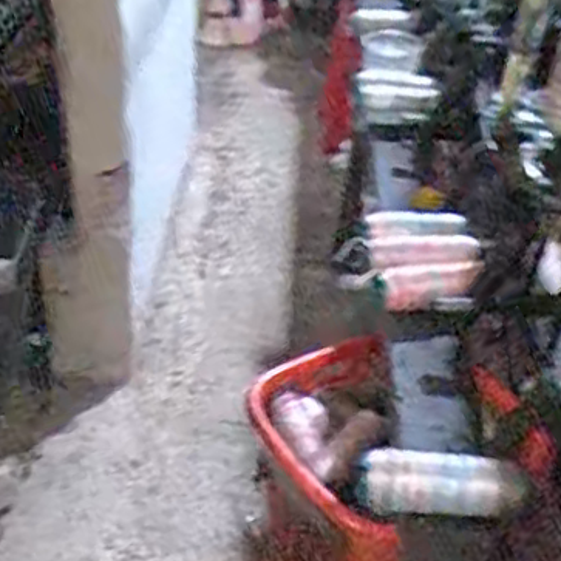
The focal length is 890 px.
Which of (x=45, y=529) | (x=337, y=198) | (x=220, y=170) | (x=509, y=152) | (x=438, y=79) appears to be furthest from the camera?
(x=220, y=170)

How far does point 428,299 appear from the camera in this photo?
1030mm

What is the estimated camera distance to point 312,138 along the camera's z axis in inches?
97.61

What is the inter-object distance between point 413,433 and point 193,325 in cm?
117.5

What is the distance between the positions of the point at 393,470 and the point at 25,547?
2.923ft

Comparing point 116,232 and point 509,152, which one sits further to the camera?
point 116,232

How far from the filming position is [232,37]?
2801 mm

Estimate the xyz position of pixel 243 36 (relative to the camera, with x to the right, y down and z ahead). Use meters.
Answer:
(-0.117, -0.778, 2.867)

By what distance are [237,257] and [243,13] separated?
41.77 inches

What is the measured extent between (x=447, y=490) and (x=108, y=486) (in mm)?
922

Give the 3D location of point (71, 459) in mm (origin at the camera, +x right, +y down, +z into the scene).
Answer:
(-377, 324, 1609)

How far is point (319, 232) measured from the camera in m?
2.12

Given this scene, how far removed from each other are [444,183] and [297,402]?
0.38m

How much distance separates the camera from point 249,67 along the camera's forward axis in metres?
2.84

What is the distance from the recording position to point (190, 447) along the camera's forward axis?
1663 millimetres

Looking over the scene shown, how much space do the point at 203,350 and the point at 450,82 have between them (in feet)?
3.05

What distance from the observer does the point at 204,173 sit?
2.34m

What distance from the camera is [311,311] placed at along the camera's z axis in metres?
2.16

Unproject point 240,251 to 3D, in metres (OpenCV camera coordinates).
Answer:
(-0.098, -0.071, 2.178)

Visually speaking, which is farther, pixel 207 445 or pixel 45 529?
pixel 207 445

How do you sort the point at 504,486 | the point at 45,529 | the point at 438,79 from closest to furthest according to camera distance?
the point at 504,486 < the point at 438,79 < the point at 45,529

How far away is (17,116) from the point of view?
857 millimetres

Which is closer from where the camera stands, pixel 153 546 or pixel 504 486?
pixel 504 486
